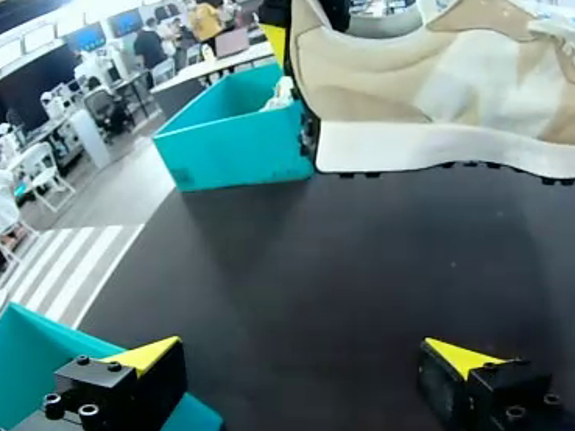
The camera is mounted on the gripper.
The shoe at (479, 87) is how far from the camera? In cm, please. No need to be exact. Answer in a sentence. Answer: From the viewpoint of this photo, the shoe at (479, 87) is 15 cm away.
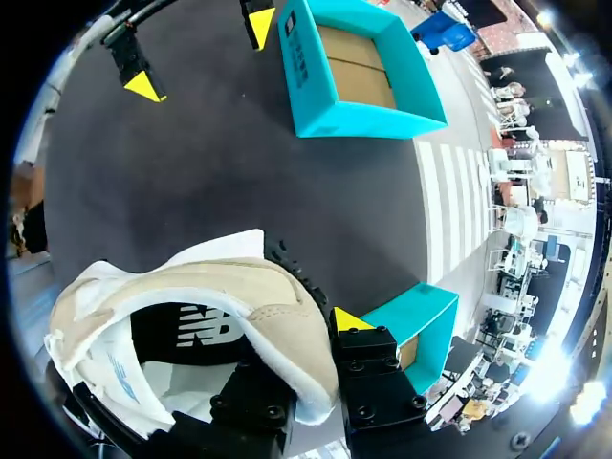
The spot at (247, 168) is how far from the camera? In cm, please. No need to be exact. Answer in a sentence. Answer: From the viewpoint of this photo, the spot at (247, 168) is 31 cm away.
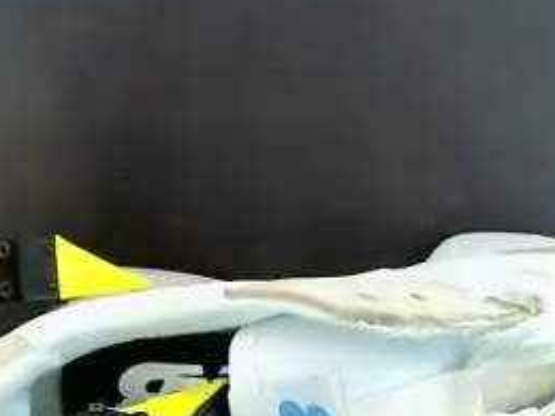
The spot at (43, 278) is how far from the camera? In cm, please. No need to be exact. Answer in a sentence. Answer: From the viewpoint of this photo, the spot at (43, 278) is 13 cm away.
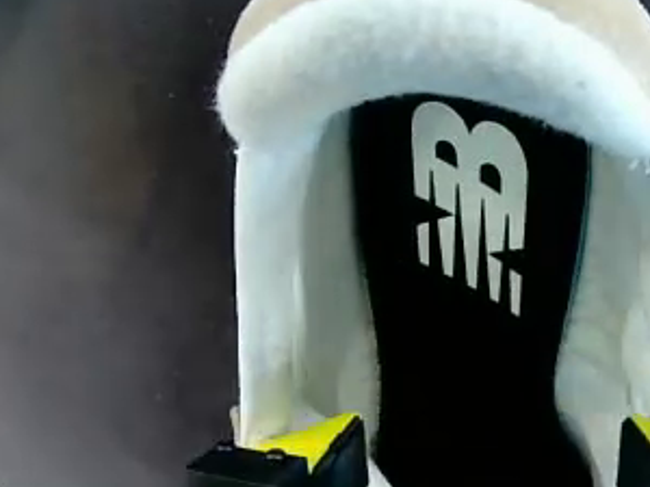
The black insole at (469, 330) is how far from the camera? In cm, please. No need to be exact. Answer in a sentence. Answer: From the viewpoint of this photo, the black insole at (469, 330) is 12 cm away.
